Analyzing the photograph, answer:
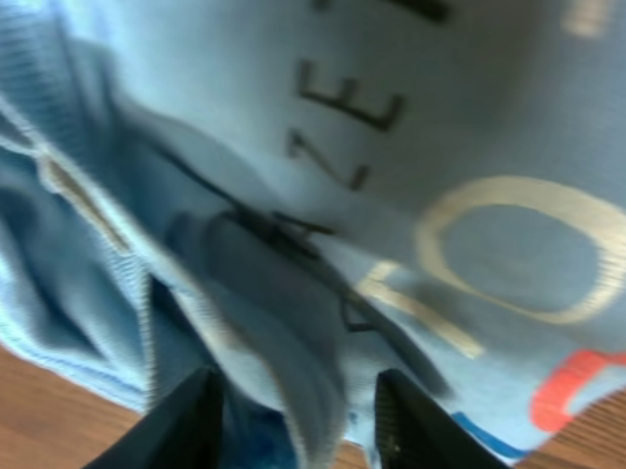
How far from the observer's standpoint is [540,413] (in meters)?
0.112

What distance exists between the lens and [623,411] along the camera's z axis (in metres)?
0.144

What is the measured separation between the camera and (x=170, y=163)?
0.092 m

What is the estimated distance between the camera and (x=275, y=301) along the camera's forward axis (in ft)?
0.328

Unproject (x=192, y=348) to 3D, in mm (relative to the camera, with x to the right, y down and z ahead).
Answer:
(-29, 27, 105)

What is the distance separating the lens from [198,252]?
9.5 cm

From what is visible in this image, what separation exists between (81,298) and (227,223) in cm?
4.0

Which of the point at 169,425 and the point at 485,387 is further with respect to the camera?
the point at 485,387

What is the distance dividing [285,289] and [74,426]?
0.154 meters

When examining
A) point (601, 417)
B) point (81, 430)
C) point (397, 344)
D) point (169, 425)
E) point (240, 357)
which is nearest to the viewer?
point (169, 425)

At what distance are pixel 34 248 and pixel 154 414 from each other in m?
0.055

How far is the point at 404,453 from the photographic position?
7.4 cm

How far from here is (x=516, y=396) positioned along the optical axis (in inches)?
4.36

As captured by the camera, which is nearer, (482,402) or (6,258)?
(6,258)

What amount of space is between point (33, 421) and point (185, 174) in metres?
0.173

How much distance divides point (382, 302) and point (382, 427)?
0.091 feet

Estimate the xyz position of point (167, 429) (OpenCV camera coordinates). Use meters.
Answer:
(-0.022, 0.029, 0.064)

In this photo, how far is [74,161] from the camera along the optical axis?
82 millimetres

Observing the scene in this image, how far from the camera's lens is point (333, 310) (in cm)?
10.6

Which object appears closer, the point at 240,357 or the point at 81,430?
the point at 240,357

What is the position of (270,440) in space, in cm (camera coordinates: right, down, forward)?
(-1.0, 4.9, 10.4)

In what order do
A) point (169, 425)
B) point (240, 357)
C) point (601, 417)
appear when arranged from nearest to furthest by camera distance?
point (169, 425) → point (240, 357) → point (601, 417)

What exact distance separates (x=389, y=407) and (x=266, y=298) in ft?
0.114
